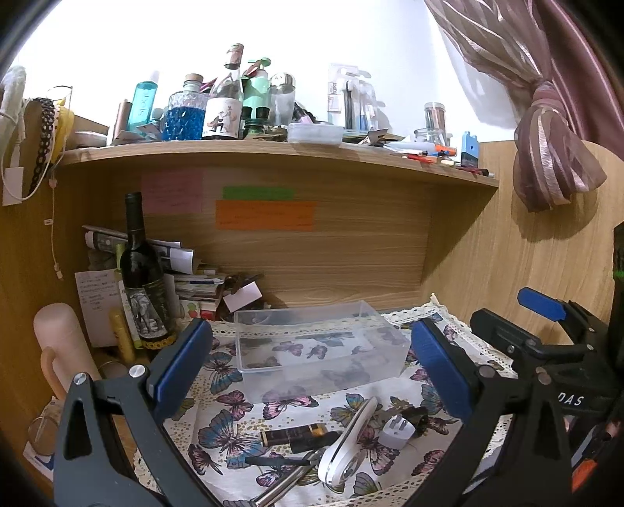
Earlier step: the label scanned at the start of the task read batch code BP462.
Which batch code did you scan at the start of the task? Batch code BP462.
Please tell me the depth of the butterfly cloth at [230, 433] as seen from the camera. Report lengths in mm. 225 mm
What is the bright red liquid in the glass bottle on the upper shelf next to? The liquid in that glass bottle is blue, not red, and it stands next to a bottle with a white label.
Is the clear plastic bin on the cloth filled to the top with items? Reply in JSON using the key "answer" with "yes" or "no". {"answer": "no"}
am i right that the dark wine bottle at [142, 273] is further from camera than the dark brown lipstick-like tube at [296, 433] yes
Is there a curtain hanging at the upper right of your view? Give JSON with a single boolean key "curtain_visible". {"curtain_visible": true}
